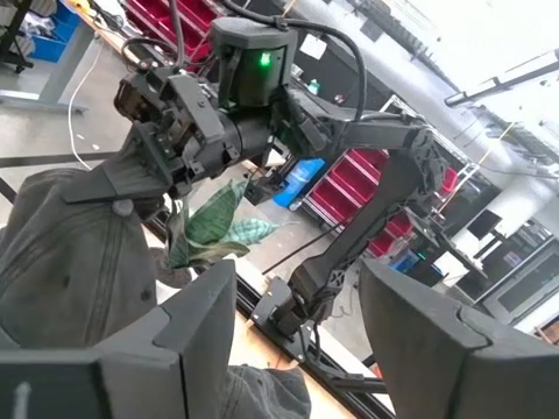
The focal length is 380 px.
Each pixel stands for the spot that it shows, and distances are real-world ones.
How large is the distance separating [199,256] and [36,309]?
0.228 meters

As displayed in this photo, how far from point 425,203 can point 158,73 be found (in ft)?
1.391

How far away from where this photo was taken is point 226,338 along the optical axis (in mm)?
90

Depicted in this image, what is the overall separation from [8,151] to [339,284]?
2180mm

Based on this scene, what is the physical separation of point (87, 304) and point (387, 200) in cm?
43.3

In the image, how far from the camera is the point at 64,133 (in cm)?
257.5

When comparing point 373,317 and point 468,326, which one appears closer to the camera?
point 468,326

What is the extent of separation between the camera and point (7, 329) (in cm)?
28.4

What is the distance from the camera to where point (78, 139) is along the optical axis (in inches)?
103.35

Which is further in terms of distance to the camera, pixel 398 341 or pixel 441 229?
pixel 441 229

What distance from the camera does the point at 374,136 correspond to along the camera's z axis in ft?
1.478

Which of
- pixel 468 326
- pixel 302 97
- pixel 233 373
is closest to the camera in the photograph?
pixel 468 326

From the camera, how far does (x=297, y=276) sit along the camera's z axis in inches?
26.44

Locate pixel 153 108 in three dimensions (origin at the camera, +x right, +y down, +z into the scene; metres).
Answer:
(-0.108, -0.086, 0.317)

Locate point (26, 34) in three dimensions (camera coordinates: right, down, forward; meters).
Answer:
(-1.954, -1.352, 2.813)

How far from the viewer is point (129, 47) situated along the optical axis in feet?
6.698

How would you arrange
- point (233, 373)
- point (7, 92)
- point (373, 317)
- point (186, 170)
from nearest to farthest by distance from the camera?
point (373, 317)
point (186, 170)
point (233, 373)
point (7, 92)

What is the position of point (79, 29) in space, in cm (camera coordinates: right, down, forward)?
(-136.6, -122.9, 251.2)

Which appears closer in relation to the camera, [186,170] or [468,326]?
[468,326]

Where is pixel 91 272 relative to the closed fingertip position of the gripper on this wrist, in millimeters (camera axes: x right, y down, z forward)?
(-155, 30, 182)

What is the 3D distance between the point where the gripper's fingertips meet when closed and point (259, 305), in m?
0.629

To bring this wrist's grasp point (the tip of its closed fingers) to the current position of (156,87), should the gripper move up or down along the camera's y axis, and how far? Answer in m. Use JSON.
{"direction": "up", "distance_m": 0.122}

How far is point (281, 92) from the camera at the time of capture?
0.355 m

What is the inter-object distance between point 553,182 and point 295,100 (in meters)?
5.086

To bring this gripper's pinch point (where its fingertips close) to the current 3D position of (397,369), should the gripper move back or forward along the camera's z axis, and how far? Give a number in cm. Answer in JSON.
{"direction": "back", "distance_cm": 2.7}

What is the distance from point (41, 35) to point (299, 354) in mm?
3617

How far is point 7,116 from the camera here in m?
2.274
